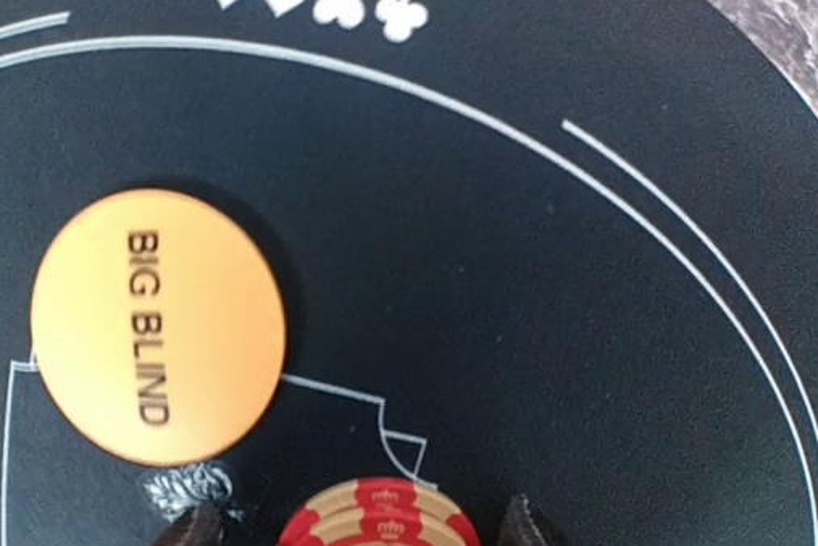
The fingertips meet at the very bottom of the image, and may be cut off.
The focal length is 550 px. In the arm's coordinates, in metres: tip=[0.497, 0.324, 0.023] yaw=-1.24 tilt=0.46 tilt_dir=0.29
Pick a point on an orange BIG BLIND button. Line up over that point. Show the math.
Orange BIG BLIND button: at (157, 310)
Going straight down, the gripper lands at: (361, 535)
Gap right in the picture: about -0.036 m
Gap up in the picture: about 0.043 m
Picture right, in the arm's axes = (cos(yaw), sin(yaw)) = (cos(-1.24), sin(-1.24)) = (0.325, -0.946)
Picture up, in the arm's axes = (-sin(yaw), cos(yaw)) = (0.946, 0.325)
Move = gap right * picture right + gap up * picture up = -0.036 * (0.325, -0.946) + 0.043 * (0.946, 0.325) = (0.029, 0.048) m
New position = tip + move = (0.497, 0.324) + (0.029, 0.048) = (0.526, 0.372) m
Distance to move = sqrt(0.029^2 + 0.048^2) = 0.056 m
Lined up before the move (within 0.02 m)? 0.056 >= 0.02, so no
